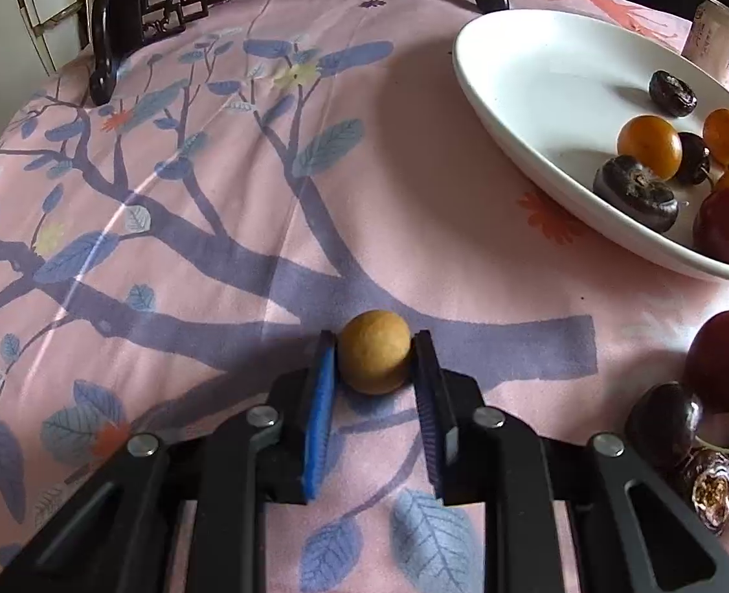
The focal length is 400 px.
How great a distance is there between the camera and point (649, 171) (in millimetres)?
140

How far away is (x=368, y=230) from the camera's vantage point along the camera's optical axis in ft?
0.529

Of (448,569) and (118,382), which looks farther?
(118,382)

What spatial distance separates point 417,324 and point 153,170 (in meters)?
0.165

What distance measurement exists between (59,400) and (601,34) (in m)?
0.418

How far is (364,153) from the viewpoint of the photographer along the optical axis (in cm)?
18.3

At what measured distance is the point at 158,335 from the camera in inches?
5.56

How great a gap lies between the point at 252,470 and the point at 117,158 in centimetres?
21.9

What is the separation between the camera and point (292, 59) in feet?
0.773

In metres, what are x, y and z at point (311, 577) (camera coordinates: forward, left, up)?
(0.098, 0.016, -0.086)

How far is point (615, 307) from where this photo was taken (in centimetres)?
13.8

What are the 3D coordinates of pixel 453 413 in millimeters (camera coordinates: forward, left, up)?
(86, -20, -27)

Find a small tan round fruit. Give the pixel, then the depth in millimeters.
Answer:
(375,361), 115 millimeters

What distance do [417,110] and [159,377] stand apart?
180mm

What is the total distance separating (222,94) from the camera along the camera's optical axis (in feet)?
0.735

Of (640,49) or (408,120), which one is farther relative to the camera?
(640,49)

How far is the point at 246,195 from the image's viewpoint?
176 millimetres

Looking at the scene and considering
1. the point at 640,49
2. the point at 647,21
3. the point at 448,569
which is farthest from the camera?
the point at 647,21
